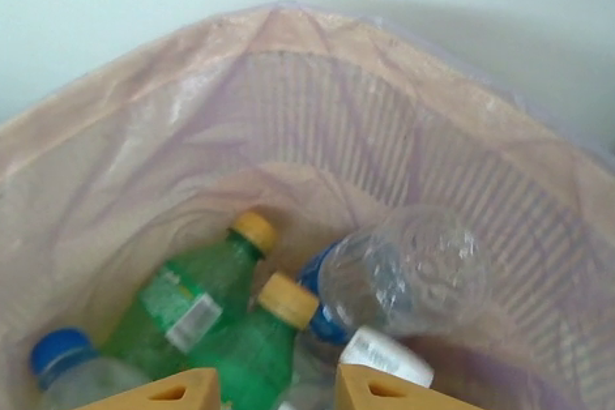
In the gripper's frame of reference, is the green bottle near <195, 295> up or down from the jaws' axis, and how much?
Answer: down 10.8 cm
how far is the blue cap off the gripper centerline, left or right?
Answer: left 11.3 cm
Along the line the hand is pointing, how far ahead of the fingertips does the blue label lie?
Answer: 15.6 cm
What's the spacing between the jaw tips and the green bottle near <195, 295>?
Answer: 20.8 cm
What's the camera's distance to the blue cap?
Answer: 26.6 cm
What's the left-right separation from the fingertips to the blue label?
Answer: right 2.7 cm
